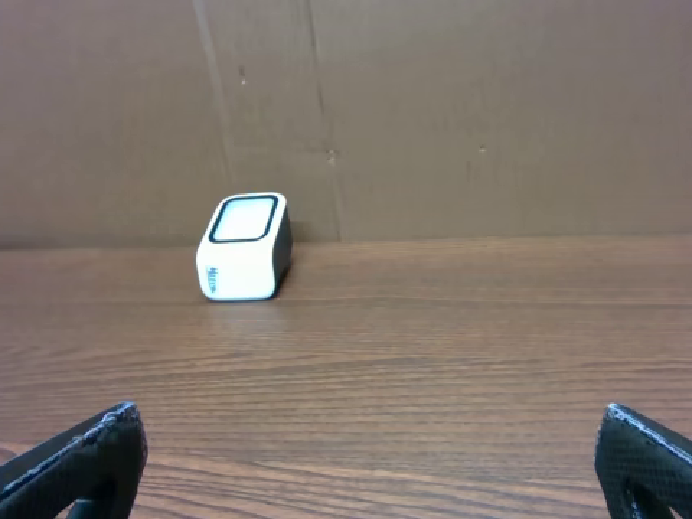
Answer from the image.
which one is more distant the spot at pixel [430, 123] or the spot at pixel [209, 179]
the spot at pixel [209, 179]
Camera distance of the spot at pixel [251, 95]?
60.8cm
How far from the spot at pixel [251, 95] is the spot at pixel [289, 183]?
12.3cm
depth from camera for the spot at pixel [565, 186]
56.4cm
